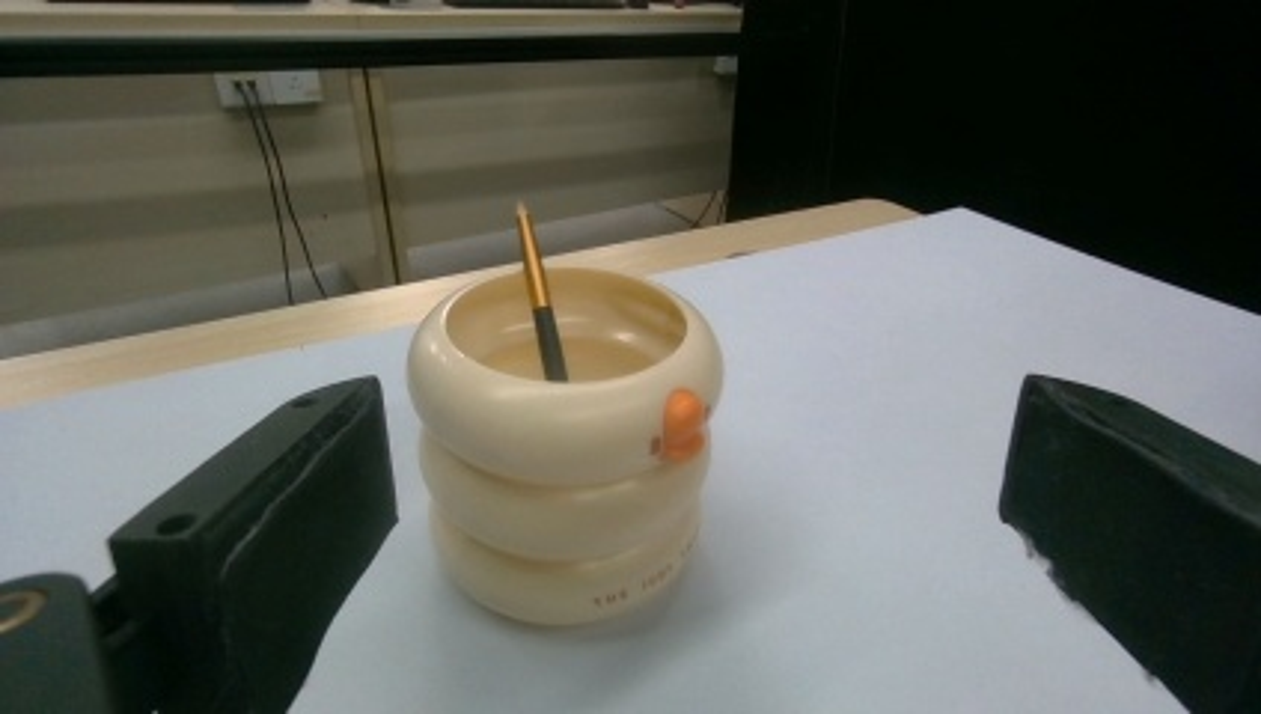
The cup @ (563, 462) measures 9.2cm across.
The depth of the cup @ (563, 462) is 17.8cm.
